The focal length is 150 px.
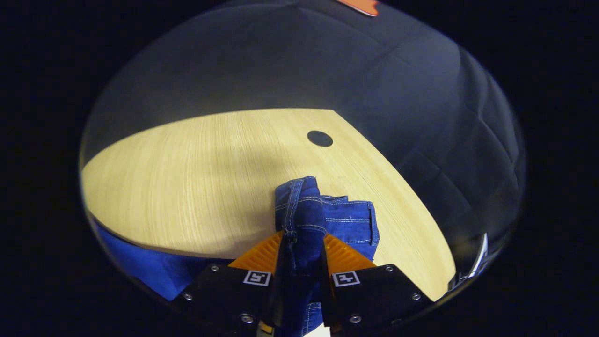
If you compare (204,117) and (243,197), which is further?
(204,117)

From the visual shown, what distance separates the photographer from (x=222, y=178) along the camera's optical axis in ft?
0.572

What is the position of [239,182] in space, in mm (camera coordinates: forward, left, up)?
(177, 76, -15)

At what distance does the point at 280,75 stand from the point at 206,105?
0.495 ft

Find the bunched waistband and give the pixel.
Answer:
[323, 210]

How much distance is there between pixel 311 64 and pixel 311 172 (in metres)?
0.226

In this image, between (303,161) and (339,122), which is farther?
(339,122)

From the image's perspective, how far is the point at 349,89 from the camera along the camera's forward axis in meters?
0.306

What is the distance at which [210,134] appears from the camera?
217mm

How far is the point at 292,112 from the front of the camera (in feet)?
1.037

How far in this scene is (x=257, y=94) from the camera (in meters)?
0.243

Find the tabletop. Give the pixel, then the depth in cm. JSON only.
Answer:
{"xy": [196, 178], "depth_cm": 16.3}

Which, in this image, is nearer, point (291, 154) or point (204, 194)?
point (204, 194)

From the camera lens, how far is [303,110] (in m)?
0.334

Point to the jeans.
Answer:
(154, 271)

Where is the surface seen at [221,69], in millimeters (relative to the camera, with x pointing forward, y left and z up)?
(156, 125, 185)

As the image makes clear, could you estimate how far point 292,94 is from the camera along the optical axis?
27.7 centimetres

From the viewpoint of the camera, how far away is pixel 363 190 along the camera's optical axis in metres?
0.217

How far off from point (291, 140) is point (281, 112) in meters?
0.106
